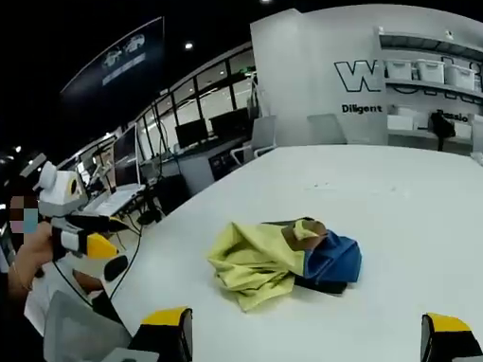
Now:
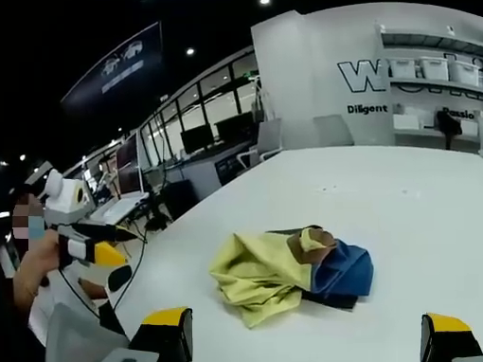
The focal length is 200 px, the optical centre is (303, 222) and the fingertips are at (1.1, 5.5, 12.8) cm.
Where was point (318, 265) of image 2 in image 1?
[311, 252]
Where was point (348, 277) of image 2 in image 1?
[339, 264]
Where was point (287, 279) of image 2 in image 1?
[282, 265]
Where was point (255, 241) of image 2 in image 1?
[252, 230]
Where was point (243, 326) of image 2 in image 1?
[239, 310]
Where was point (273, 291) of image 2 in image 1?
[267, 277]
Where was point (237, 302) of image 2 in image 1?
[233, 288]
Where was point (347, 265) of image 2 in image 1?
[337, 253]
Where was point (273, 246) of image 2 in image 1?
[269, 235]
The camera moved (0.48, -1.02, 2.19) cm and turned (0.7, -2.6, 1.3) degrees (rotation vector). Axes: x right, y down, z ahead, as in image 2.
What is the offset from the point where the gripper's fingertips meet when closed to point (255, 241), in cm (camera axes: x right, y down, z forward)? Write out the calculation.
Match in image 1: (252, 230)
Lens distortion: small
Corrected for the turn = (252, 230) rotated by (-0.7, 2.6, -1.3) degrees = (262, 233)
Parallax in y = 233 − 241 = -8 px, too small to triangulate
Estimated depth ≈ 28.4 cm
Right of the camera ≈ -7.0 cm
Down from the camera ≈ 2.7 cm
From the fingertips = (right, down, depth) − fingertips = (-7.0, 2.7, 28.4) − (1.1, 5.5, 12.8) = (-8.1, -2.8, 15.6) cm
Would the fingertips close on that exact spot? no
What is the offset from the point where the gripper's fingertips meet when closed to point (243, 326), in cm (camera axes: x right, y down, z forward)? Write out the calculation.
Match in image 1: (239, 310)
Lens distortion: too large to triangulate
Estimated depth ≈ 24.5 cm
Right of the camera ≈ -8.3 cm
Down from the camera ≈ 14.6 cm
From the fingertips = (right, down, depth) − fingertips = (-8.3, 14.6, 24.5) − (1.1, 5.5, 12.8) = (-9.4, 9.1, 11.7) cm
Would the fingertips close on that exact spot? no
